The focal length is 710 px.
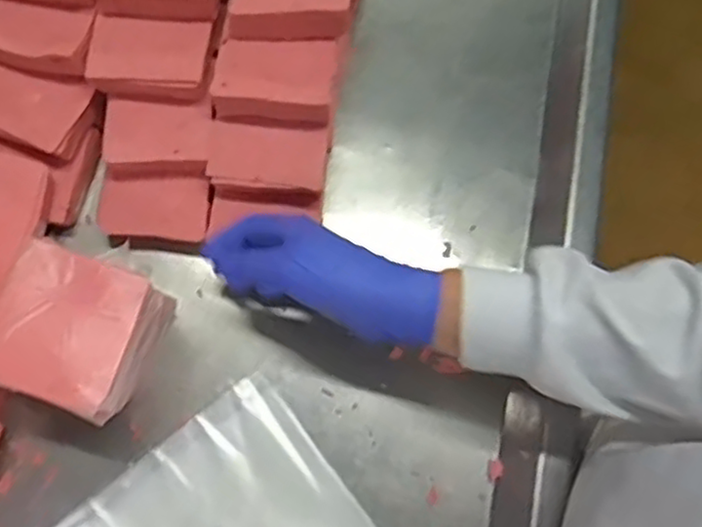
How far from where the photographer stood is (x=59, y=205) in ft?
1.819

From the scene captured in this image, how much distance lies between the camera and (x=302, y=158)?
1.793ft

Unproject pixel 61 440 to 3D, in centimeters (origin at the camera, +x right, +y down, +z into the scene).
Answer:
(-22.6, 13.7, 54.7)

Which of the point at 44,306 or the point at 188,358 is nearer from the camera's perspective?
the point at 44,306

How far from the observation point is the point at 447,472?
1.845ft

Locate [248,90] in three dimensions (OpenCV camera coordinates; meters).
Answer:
(-0.076, -0.127, 0.505)

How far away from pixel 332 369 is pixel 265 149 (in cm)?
18.0

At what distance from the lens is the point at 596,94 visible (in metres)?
0.622

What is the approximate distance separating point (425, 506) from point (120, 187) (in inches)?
13.34

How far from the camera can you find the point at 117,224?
0.556m

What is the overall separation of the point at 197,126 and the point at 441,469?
32.0 cm

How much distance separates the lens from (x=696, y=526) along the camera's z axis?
0.336m

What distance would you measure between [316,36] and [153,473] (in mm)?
355

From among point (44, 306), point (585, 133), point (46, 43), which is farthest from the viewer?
point (585, 133)

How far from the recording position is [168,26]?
0.522m

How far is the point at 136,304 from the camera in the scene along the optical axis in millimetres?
453

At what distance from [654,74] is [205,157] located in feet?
5.403

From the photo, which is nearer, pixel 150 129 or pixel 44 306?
pixel 44 306

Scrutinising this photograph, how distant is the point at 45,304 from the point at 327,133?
24.5 cm

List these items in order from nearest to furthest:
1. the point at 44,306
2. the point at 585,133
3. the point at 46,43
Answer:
the point at 44,306, the point at 46,43, the point at 585,133

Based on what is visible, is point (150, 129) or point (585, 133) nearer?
point (150, 129)

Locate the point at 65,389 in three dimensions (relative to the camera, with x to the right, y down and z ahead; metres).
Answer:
(-0.177, 0.077, 0.431)

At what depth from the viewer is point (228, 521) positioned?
0.542 meters
